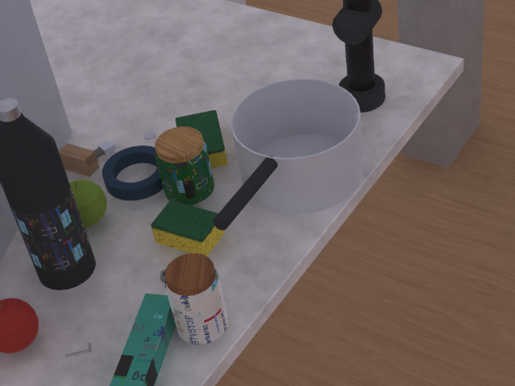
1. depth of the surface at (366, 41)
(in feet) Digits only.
5.2
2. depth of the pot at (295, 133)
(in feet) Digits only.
5.3
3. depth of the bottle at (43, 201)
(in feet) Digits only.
4.3
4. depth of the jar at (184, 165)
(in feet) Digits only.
4.9
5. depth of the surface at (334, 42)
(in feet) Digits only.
6.0
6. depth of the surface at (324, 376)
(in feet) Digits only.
7.9
